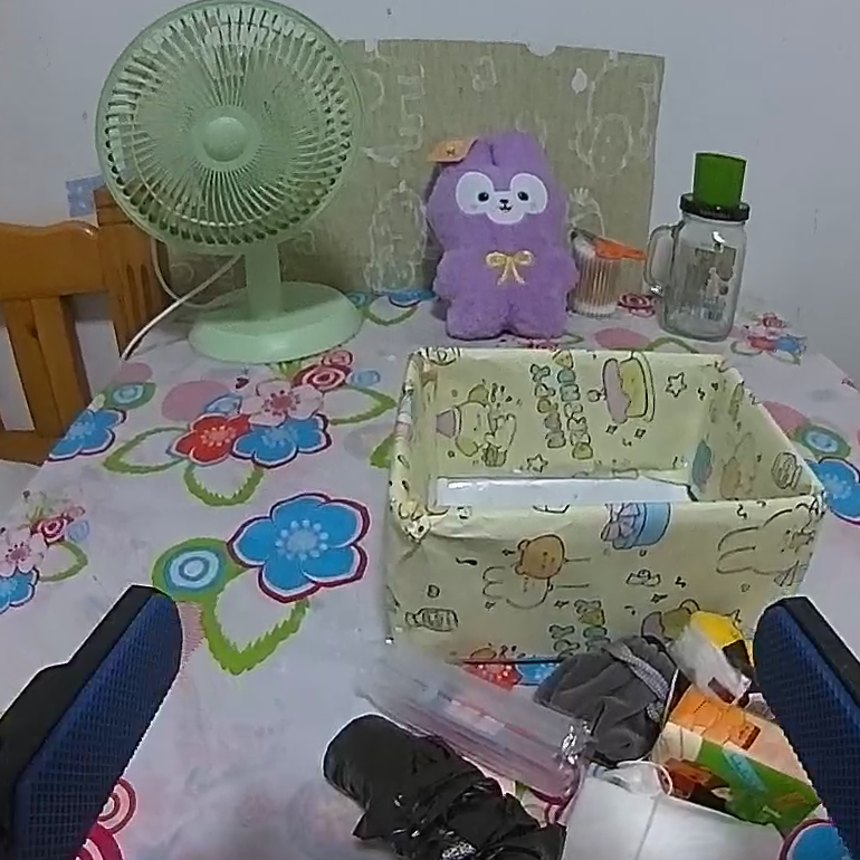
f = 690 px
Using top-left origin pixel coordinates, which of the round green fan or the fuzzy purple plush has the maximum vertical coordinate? the fuzzy purple plush
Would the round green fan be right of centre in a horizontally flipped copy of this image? yes
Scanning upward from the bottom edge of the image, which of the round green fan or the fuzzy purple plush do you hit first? the fuzzy purple plush
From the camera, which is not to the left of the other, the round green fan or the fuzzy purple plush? the fuzzy purple plush
